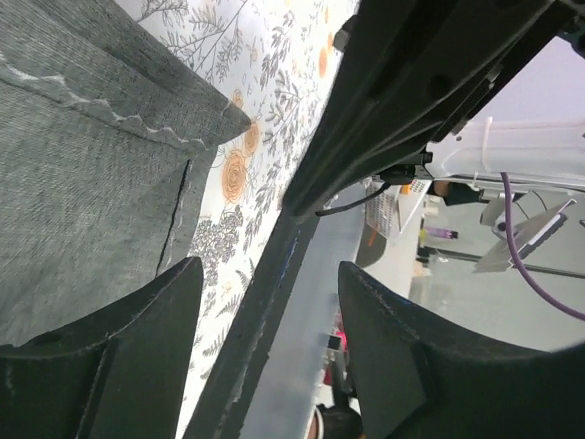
how much to nudge the hand left or right for the grey cloth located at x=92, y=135
Report lengths in meters.
Answer: 0.075 meters to the left
How far ahead of the fingertips, along the gripper's axis, is the grey cloth? Report lengths in meters.
Answer: 0.051 meters
